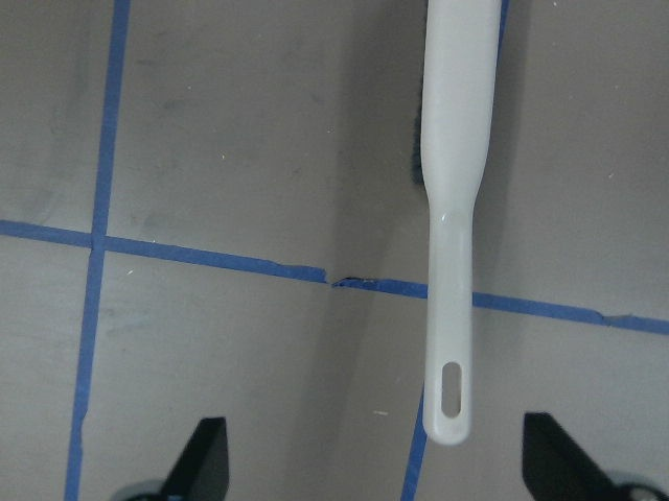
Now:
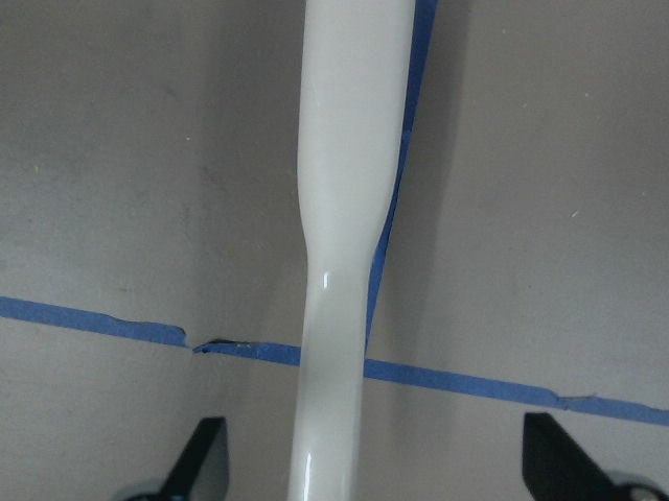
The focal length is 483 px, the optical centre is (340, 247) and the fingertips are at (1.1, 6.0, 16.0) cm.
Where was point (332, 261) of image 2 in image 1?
[449, 205]
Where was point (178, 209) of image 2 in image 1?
[321, 182]
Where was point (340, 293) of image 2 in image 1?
[456, 227]
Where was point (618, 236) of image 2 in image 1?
[644, 192]
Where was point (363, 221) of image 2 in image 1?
[469, 177]
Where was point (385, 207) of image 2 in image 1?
[483, 167]
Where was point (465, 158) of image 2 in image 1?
[527, 136]
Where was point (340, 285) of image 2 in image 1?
[455, 221]
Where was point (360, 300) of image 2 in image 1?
[468, 231]
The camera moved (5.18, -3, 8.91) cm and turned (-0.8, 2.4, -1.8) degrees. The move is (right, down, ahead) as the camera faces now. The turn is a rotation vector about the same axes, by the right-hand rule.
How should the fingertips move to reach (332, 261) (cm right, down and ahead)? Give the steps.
Match in image 1: (449, 205)
Lens distortion: small
Corrected for the turn = (449, 205) rotated by (0.8, -2.4, 1.8) degrees = (429, 202)
Parallax in x = 429 - 332 = 97 px
Pixels from centre = 429 - 340 = 89 px
Depth = (focal length * move right - pixels from centre * move ahead) / parallax = (483 * 5.18 - 89 * 8.91) / 97 = (2501.94 - 792.99) / 97 = 1708.95 / 97 = 17.6 cm
Right of the camera = (x - centre x) * depth / focal length = (332 - 340) * 17.6 / 483 = -0.3 cm
Down from the camera = (y - centre y) * depth / focal length = (261 - 247) * 17.6 / 483 = 0.5 cm
Offset = (right, down, depth) - fingertips = (-0.3, 0.5, 17.6) - (1.1, 6.0, 16.0) = (-1.4, -5.5, 1.6) cm
Between the fingers? no
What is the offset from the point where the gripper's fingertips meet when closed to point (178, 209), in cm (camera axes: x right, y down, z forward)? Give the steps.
Match in image 1: (321, 182)
Lens distortion: small
Corrected for the turn = (321, 182) rotated by (0.8, -2.4, 1.8) degrees = (303, 174)
Parallax in x = 303 - 178 = 125 px
Pixels from centre = 303 - 340 = -37 px
Depth = (focal length * move right - pixels from centre * move ahead) / parallax = (483 * 5.18 - (-37) * 8.91) / 125 = (2501.94 - (-329.67)) / 125 = 2831.61 / 125 = 22.7 cm
Right of the camera = (x - centre x) * depth / focal length = (178 - 340) * 22.7 / 483 = -7.6 cm
Down from the camera = (y - centre y) * depth / focal length = (209 - 247) * 22.7 / 483 = -1.8 cm
Offset = (right, down, depth) - fingertips = (-7.6, -1.8, 22.7) - (1.1, 6.0, 16.0) = (-8.7, -7.8, 6.7) cm
Between the fingers? no
